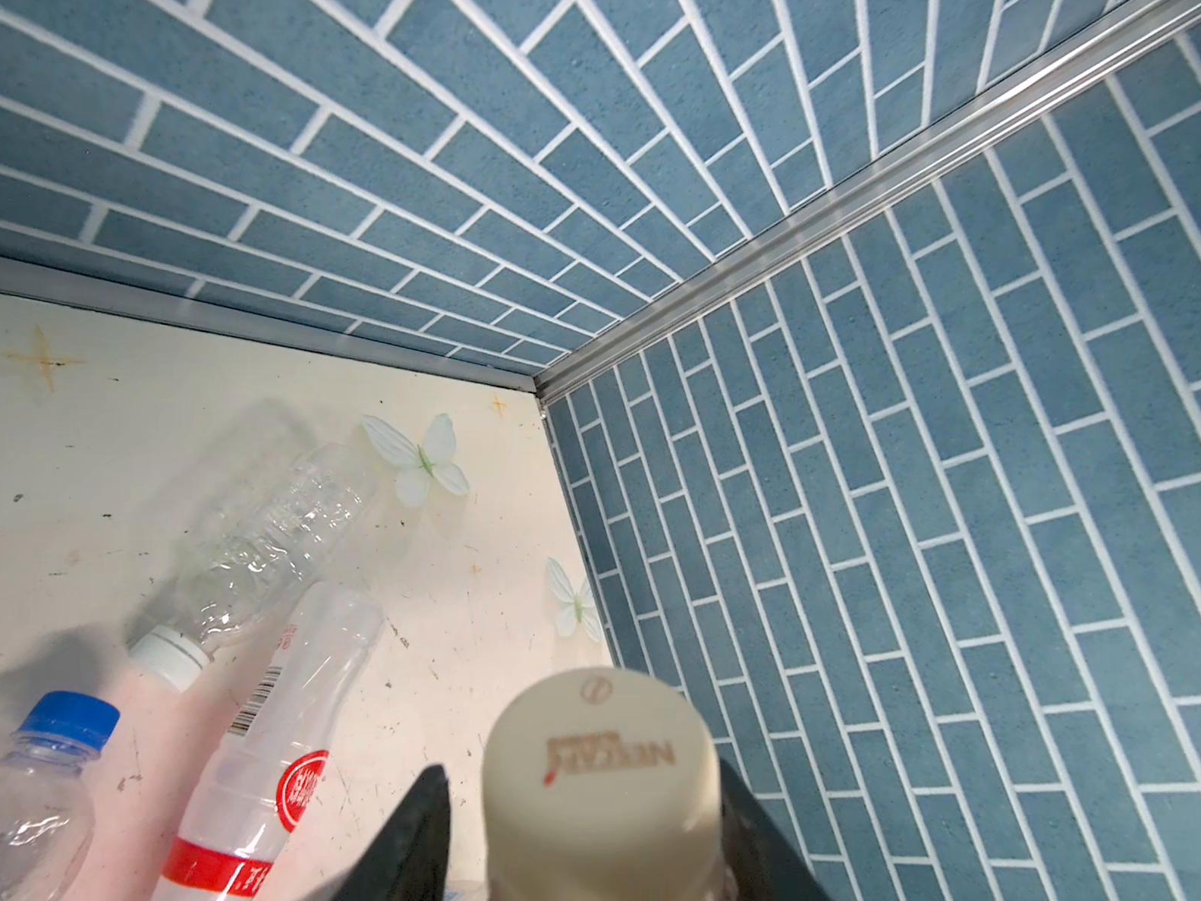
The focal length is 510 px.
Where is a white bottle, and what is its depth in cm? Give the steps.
Pixel: (269, 760)
Opposite edges: (226, 733), (318, 779)
Span in the image = √((318 − 226)² + (779 − 733)²) = 103 px
Actual span ≈ 5.3 cm
Depth = focal length × actual span ÷ span in the image = 510 × 5.3 ÷ 103 = 26.2 cm
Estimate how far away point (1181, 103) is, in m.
0.400
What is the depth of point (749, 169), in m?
0.439
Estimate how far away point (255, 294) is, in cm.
39.2
